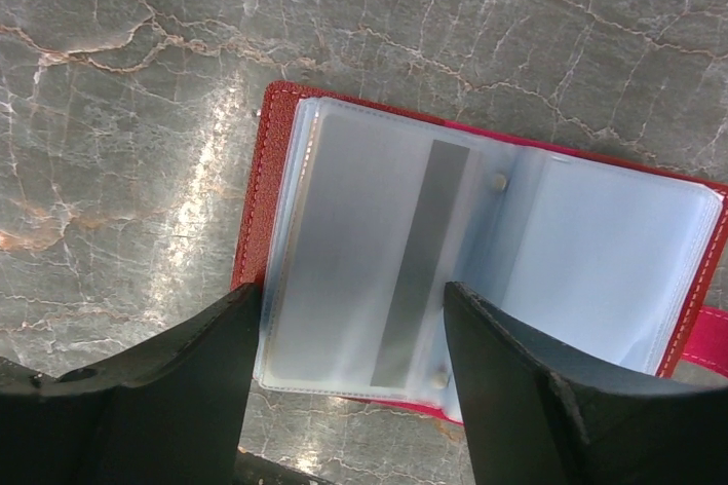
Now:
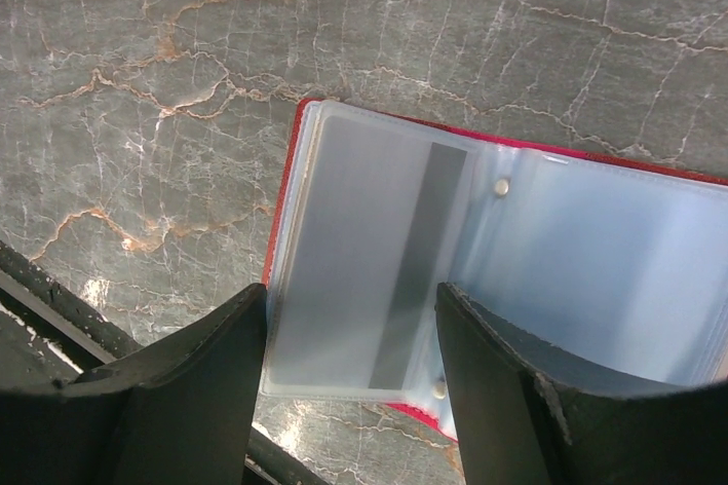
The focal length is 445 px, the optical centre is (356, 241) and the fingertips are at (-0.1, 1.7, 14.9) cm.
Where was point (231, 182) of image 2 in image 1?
[167, 157]
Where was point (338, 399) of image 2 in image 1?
[336, 394]
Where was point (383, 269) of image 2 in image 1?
[385, 268]
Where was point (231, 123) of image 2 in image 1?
[163, 81]
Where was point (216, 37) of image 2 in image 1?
out of view
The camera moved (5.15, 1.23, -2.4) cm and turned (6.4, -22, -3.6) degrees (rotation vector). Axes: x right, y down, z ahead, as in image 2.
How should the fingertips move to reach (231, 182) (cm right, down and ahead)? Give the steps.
Same point in image 1: (167, 157)
Lens distortion: small
Without the rotation = (167, 157) rotated by (-6.4, 22, 3.6) degrees = (353, 207)
Shift in x = 353 - 231 = 122 px
Pixels from centre = 353 - 356 = -3 px
Depth = (focal length * move right - pixels from centre * move ahead) / shift = (445 * 5.15 - (-3) * (-2.4)) / 122 = (2291.75 - 7.2) / 122 = 2284.55 / 122 = 18.7 cm
Right of the camera = (x - centre x) * depth / focal length = (231 - 356) * 18.7 / 445 = -5.3 cm
Down from the camera = (y - centre y) * depth / focal length = (182 - 241) * 18.7 / 445 = -2.5 cm
Offset = (right, down, depth) - fingertips = (-5.3, -2.5, 18.7) - (-0.1, 1.7, 14.9) = (-5.2, -4.2, 3.8) cm
Between the fingers? no
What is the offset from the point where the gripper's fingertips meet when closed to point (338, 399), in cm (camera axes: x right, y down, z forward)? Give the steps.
Same point in image 1: (336, 394)
Lens distortion: small
Without the rotation = (336, 394) rotated by (-6.4, 22, 3.6) degrees = (504, 467)
Shift in x = 504 - 338 = 166 px
Pixels from centre = 504 - 356 = 148 px
Depth = (focal length * move right - pixels from centre * move ahead) / shift = (445 * 5.15 - 148 * (-2.4)) / 166 = (2291.75 - (-355.2)) / 166 = 2646.95 / 166 = 15.9 cm
Right of the camera = (x - centre x) * depth / focal length = (338 - 356) * 15.9 / 445 = -0.6 cm
Down from the camera = (y - centre y) * depth / focal length = (399 - 241) * 15.9 / 445 = 5.6 cm
Offset = (right, down, depth) - fingertips = (-0.6, 5.6, 15.9) - (-0.1, 1.7, 14.9) = (-0.5, 3.9, 1.0) cm
Between the fingers? no
